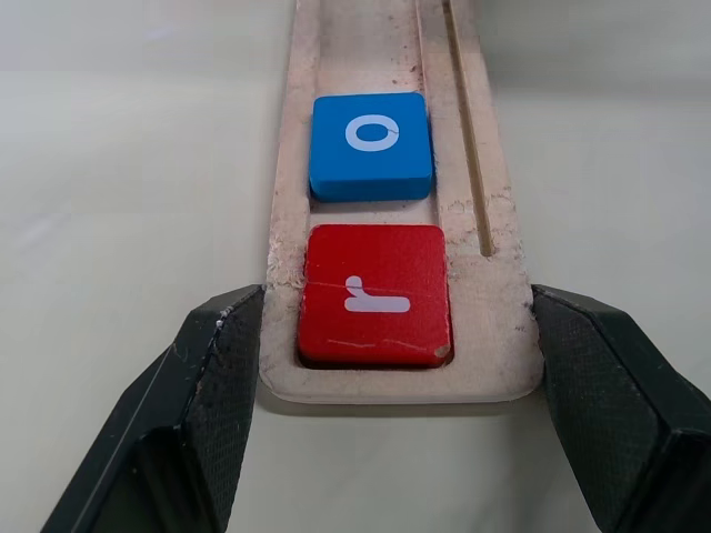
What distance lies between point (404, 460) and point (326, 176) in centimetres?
6.8

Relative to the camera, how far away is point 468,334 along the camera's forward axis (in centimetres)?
9.4

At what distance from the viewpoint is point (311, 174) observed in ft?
0.36

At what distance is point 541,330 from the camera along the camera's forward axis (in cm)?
9.2

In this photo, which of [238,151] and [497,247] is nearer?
[497,247]

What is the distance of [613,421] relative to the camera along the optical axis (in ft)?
0.22

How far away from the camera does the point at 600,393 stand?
0.07 meters

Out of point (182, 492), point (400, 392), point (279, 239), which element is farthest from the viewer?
point (279, 239)

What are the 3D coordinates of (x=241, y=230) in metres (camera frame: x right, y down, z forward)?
(-0.032, -0.010, 0.122)

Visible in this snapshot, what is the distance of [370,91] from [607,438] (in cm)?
11.2

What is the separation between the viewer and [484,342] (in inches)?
3.67

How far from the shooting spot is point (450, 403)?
0.09m

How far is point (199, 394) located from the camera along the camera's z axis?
0.208 feet

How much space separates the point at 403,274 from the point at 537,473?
0.05m

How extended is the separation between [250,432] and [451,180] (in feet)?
0.26

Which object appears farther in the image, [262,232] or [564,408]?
[262,232]

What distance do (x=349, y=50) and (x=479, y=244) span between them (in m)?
0.09

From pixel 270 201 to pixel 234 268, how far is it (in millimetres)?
22

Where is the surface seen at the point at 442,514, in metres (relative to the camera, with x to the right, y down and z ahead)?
(0.017, 0.048, 0.085)

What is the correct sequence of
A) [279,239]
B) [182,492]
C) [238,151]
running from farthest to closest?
[238,151], [279,239], [182,492]

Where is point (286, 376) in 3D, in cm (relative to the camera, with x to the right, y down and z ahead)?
(-1.5, 2.3, 9.1)

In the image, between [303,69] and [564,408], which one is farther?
[303,69]

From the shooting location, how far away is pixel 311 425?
94 mm
